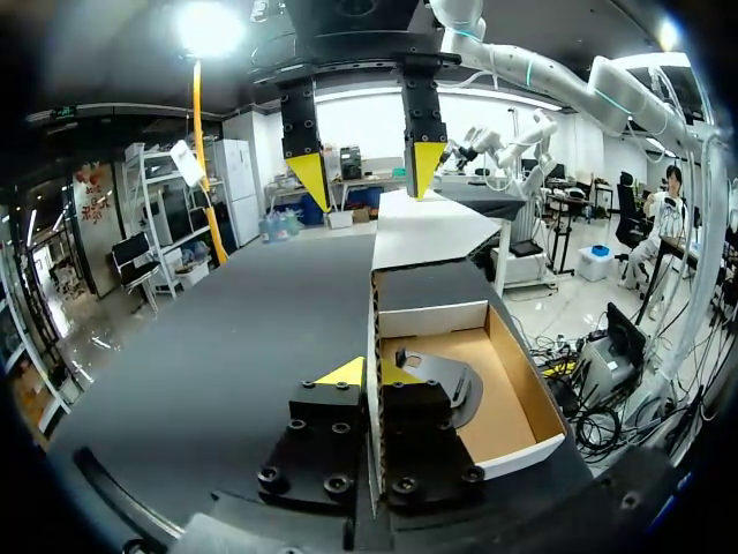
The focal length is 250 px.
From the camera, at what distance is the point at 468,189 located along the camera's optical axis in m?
1.589

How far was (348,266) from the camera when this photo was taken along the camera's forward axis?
1.722 feet

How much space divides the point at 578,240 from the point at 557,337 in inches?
107.11

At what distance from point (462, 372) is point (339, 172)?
4.805 m

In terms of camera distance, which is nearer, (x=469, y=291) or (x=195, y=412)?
(x=195, y=412)

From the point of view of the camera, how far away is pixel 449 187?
1754mm

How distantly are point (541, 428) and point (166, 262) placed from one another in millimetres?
3278

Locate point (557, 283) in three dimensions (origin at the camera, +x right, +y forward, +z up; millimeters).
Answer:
(1690, 1734, -110)

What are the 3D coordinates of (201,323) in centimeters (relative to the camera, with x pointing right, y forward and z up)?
(-30.5, 35.4, -9.5)

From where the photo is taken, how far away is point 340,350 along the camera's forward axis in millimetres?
282

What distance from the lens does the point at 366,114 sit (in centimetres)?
409.8

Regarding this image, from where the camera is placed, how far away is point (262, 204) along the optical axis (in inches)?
168.60

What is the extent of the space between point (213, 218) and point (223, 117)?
15.405 feet

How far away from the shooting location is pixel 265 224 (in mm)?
3610

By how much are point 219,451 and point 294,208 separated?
468.5 cm

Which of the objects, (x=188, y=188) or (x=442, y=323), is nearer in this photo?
(x=442, y=323)

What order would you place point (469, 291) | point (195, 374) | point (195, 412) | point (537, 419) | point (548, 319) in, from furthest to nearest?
point (548, 319) → point (469, 291) → point (195, 374) → point (195, 412) → point (537, 419)

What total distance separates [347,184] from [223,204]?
7.298 feet

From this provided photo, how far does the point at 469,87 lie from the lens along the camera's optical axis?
11.873ft

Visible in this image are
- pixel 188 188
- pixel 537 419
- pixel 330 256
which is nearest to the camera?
pixel 537 419

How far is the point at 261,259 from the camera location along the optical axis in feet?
2.104

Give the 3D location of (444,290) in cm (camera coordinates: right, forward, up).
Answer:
(12.0, 38.5, -3.1)

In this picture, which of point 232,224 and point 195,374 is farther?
point 232,224
